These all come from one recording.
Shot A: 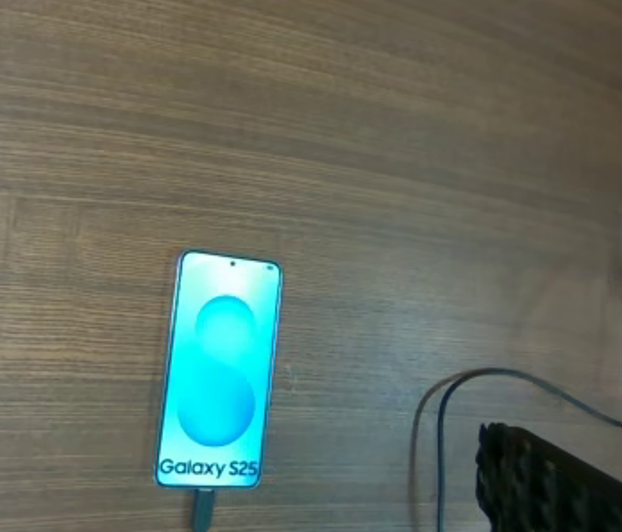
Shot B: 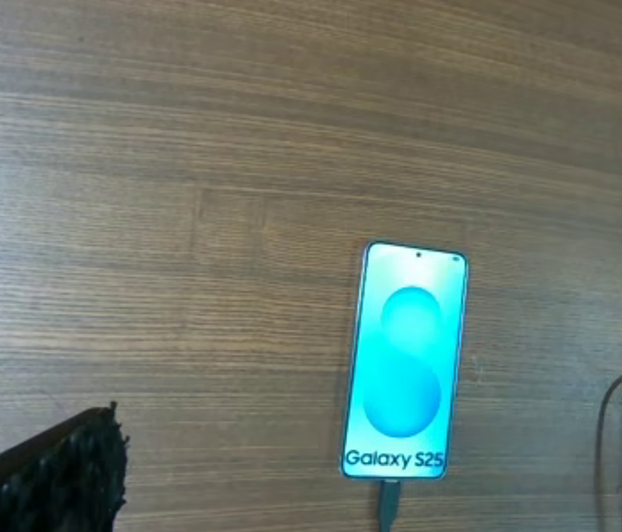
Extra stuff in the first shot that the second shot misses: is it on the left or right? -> right
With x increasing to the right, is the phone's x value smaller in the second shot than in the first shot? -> no
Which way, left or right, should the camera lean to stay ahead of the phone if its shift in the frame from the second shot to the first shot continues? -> left
